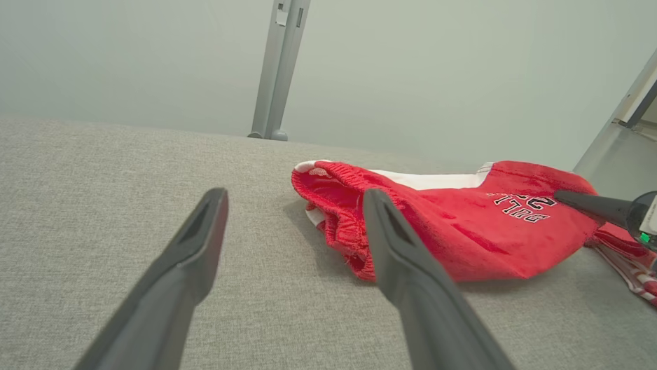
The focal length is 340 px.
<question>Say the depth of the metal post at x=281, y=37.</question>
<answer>0.67 m.</answer>
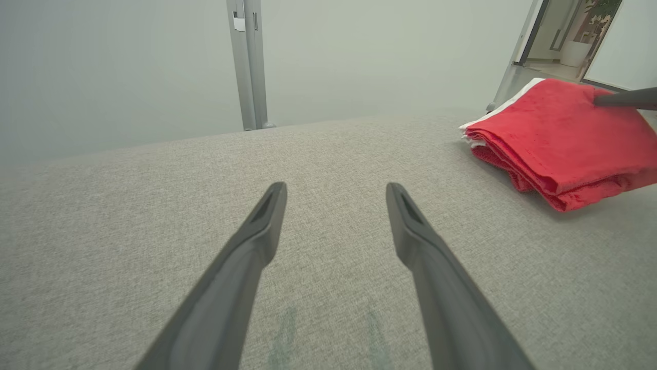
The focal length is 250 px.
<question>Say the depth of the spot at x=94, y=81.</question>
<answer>0.48 m.</answer>
